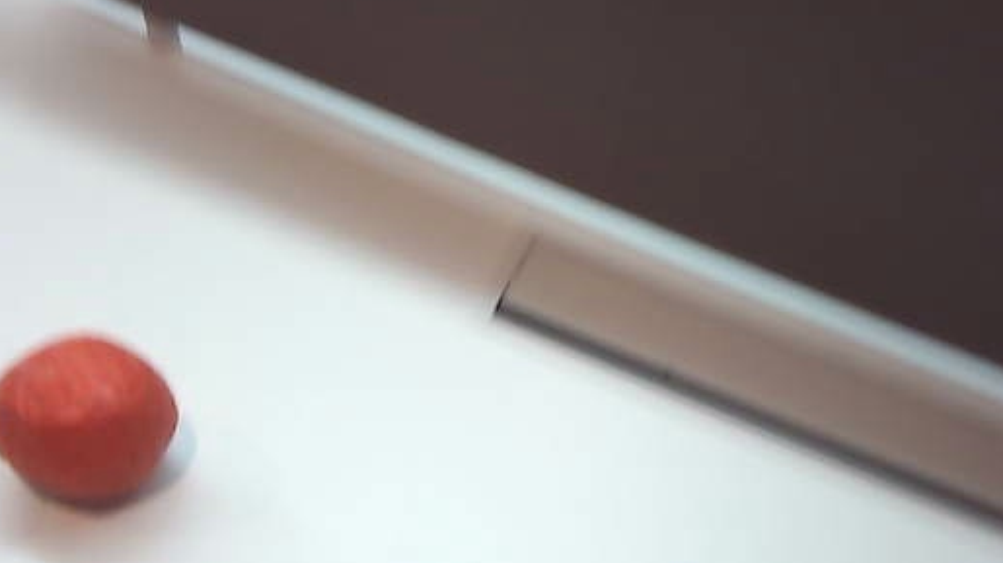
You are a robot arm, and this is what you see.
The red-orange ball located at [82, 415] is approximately 0.071 m in width.
